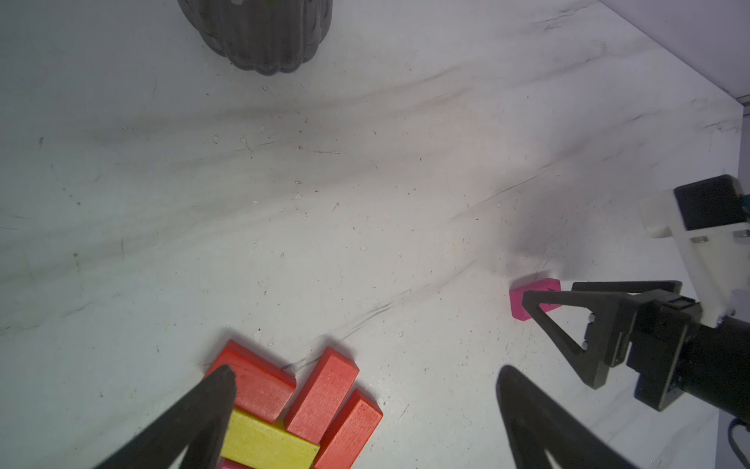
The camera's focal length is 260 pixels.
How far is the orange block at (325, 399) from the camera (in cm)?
20.4
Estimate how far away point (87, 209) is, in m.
0.171
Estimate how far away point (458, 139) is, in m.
0.267
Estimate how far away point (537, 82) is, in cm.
30.4
